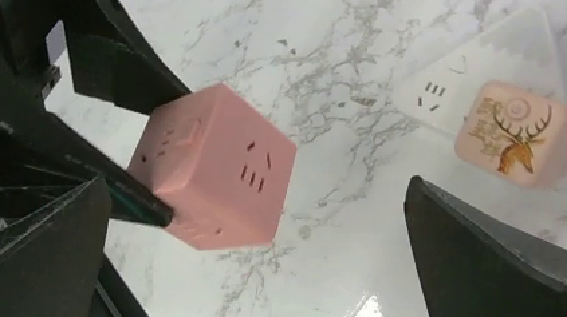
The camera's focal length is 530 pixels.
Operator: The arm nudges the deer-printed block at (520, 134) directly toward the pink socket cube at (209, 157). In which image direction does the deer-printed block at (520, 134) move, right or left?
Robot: Left.
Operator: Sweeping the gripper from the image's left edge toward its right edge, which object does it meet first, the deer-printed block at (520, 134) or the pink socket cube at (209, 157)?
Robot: The pink socket cube.
